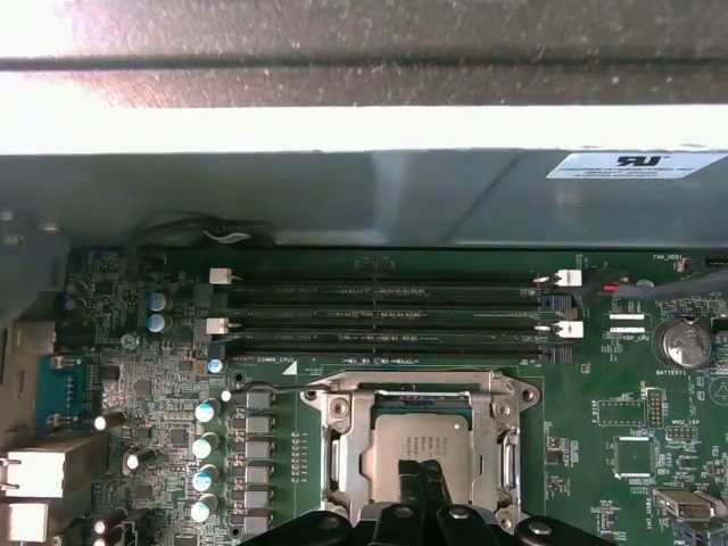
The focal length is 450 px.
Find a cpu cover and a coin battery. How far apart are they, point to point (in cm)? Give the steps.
Cpu cover: at (341, 456), depth ≈ 18.9 cm
Coin battery: at (683, 341), depth ≈ 19.0 cm
Offset in the image plane ≈ 15.2 cm
Depth offset = 19.0 - 18.9 = 0.1 cm
Straight-line distance = sqrt(offset in the image plane^2 + depth offset^2) = sqrt(15.2^2 + 0.1^2) = 15.2 cm
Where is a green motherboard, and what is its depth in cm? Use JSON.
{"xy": [638, 421], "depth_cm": 19.4}
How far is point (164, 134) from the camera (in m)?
0.053
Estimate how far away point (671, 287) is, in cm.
14.9
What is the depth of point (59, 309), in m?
0.198
